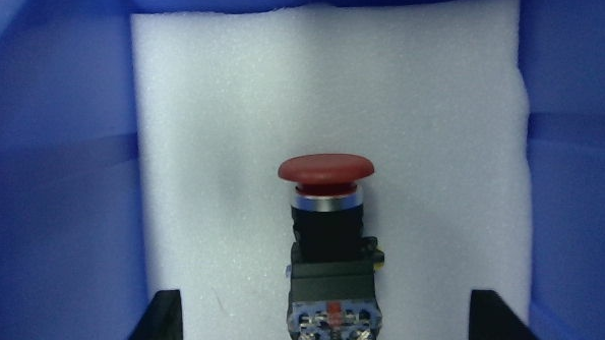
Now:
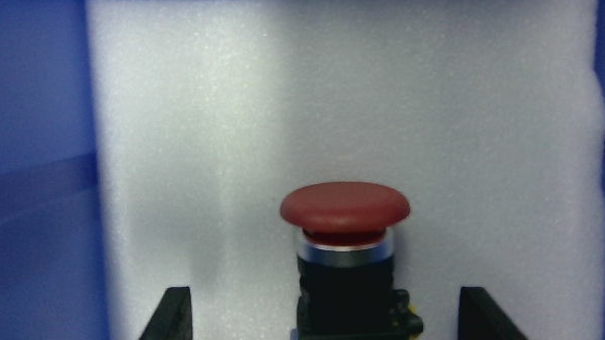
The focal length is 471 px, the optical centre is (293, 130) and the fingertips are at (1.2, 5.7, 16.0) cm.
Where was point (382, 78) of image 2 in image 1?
[356, 75]
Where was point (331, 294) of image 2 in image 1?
[316, 233]
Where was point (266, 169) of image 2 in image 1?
[268, 144]
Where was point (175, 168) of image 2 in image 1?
[198, 144]
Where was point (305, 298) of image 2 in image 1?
[297, 239]
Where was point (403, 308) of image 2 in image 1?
[371, 248]
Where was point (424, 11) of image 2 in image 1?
[387, 24]
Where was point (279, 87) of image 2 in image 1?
[277, 81]
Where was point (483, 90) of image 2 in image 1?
[433, 83]
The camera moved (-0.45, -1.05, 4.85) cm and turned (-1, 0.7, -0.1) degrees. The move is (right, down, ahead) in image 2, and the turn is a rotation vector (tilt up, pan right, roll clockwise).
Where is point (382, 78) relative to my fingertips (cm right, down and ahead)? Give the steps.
Same point in image 1: (356, 75)
Lens distortion: small
With the camera's turn undone = (356, 75) rotated by (1, -0.7, 0.1) degrees = (350, 67)
Disparity in x = 350 - 382 = -32 px
Pixels from centre = 350 - 293 = 57 px
Depth = (focal length * move right - pixels from centre * move ahead) / disparity = (471 * (-0.45) - 57 * 4.85) / (-32) = (-211.95 - 276.45) / (-32) = -488.4 / (-32) = 15.3 cm
Right of the camera = (x - centre x) * depth / focal length = (382 - 293) * 15.3 / 471 = 2.9 cm
Down from the camera = (y - centre y) * depth / focal length = (78 - 130) * 15.3 / 471 = -1.7 cm
Offset = (right, down, depth) - fingertips = (2.9, -1.7, 15.3) - (1.2, 5.7, 16.0) = (1.7, -7.4, -0.7) cm
Between the fingers? no
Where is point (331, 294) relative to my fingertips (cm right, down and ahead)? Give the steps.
Same point in image 1: (316, 233)
Lens distortion: small
With the camera's turn undone = (316, 233) rotated by (1, -0.7, 0.1) degrees = (310, 224)
Disparity in y = 224 - 294 = -70 px
Pixels from centre = 224 - 130 = 94 px
Depth = (focal length * move down - pixels from centre * move ahead) / disparity = (471 * (-1.05) - 94 * 4.85) / (-70) = (-494.55 - 455.9) / (-70) = -950.45 / (-70) = 13.6 cm
Right of the camera = (x - centre x) * depth / focal length = (331 - 293) * 13.6 / 471 = 1.1 cm
Down from the camera = (y - centre y) * depth / focal length = (294 - 130) * 13.6 / 471 = 4.7 cm
Offset = (right, down, depth) - fingertips = (1.1, 4.7, 13.6) - (1.2, 5.7, 16.0) = (-0.1, -1.0, -2.4) cm
Between the fingers? maybe
